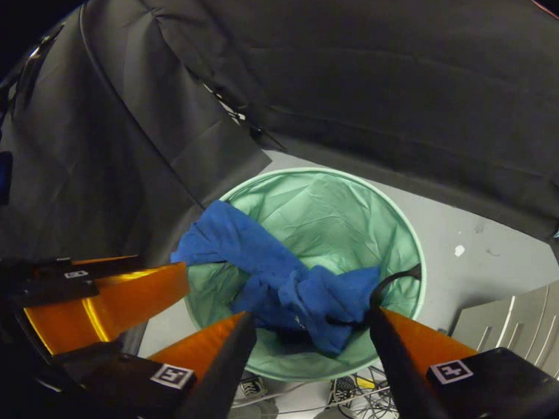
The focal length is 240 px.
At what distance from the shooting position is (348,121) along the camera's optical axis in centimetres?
76.3

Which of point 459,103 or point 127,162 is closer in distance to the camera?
point 459,103

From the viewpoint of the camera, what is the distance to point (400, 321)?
4.75 inches

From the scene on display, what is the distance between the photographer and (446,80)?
1.361 ft

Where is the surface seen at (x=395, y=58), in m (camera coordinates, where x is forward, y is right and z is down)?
(0.430, 0.276, -0.444)

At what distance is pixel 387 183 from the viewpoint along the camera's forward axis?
3.207 feet

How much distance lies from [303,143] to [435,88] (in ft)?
2.045

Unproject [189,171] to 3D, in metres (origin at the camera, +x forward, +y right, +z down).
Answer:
(0.979, -0.396, -0.189)

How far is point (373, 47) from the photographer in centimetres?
42.7

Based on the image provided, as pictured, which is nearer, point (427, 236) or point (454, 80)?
point (454, 80)

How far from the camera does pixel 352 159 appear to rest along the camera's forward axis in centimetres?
95.9

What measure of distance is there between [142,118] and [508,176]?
54.90 inches

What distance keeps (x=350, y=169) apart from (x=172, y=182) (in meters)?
0.788

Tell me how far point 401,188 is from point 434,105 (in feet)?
1.685

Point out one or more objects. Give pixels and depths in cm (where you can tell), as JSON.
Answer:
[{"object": "round pale-green fabric laundry hamper", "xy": [343, 212]}, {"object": "pale grey floor", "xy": [491, 256], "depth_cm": 69.1}]

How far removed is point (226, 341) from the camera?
0.116 meters

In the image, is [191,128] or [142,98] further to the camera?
[191,128]

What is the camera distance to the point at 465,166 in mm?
664
